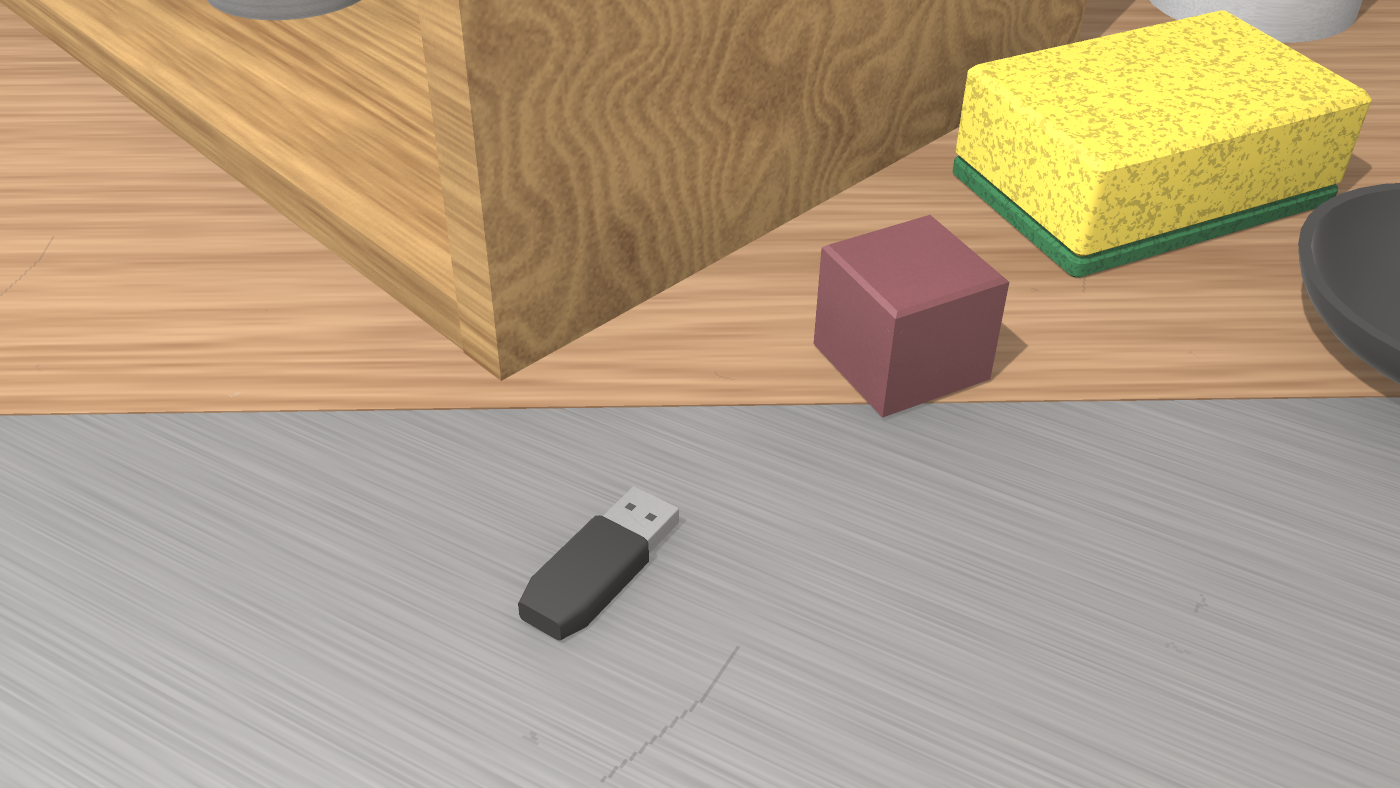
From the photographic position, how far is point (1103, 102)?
14.01 inches

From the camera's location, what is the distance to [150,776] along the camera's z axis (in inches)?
9.33

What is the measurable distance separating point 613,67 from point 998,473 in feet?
0.408

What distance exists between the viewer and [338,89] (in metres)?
0.399

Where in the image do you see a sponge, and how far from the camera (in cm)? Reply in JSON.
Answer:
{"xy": [1154, 139], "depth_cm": 34.1}

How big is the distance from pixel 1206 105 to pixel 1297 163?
3.3 centimetres

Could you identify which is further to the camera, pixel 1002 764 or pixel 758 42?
pixel 758 42

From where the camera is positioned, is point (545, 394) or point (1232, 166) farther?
point (1232, 166)

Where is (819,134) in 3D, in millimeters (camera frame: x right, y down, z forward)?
(33, -71, 365)

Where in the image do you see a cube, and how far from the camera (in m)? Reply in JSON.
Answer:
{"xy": [908, 313], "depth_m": 0.292}

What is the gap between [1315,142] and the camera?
362 mm

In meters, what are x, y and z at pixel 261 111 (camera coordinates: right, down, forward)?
(-0.127, -0.082, 0.388)

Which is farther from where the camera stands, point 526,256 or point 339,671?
point 526,256

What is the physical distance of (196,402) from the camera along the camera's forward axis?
1.027 ft

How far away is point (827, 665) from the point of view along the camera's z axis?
10.13 inches

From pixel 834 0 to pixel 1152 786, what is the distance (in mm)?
204

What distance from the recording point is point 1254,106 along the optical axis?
35.5cm

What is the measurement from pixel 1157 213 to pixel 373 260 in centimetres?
20.4

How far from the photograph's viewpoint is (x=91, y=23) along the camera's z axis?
43.1 centimetres
